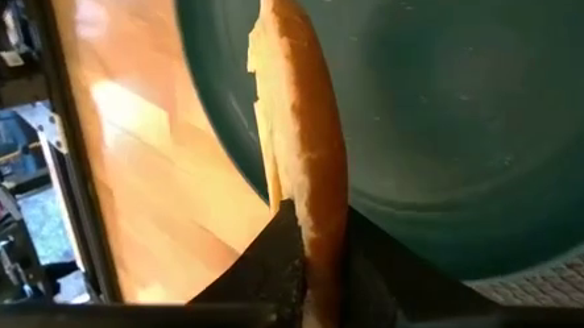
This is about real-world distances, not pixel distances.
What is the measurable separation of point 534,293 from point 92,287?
0.615 meters

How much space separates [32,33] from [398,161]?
0.404 meters

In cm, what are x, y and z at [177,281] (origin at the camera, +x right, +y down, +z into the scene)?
(-11.7, 11.9, 43.6)

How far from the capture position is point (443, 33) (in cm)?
14.3

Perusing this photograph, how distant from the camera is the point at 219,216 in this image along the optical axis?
0.326 metres

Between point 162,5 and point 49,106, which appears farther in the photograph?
point 49,106

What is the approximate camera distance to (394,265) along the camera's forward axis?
7.2 cm

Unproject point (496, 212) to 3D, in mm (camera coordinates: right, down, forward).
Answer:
(71, 17, 153)

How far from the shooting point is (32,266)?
1.788 m

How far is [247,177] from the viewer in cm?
21.6

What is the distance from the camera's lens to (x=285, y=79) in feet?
0.283

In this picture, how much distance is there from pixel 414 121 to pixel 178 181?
0.771 ft

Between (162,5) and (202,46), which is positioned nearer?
(202,46)

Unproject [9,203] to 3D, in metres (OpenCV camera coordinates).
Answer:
(-1.171, 0.165, 1.718)

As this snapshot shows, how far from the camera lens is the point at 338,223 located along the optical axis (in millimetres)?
85

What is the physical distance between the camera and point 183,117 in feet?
1.006

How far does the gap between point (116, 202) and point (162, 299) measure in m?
0.124

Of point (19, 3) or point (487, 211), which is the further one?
point (19, 3)

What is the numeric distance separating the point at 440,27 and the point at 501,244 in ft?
0.256

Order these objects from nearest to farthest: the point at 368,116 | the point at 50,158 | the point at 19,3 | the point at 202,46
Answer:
the point at 368,116
the point at 202,46
the point at 19,3
the point at 50,158

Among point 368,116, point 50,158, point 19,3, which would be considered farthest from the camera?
point 50,158

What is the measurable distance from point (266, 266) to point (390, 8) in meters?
0.116

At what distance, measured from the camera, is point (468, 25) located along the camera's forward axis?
136 millimetres
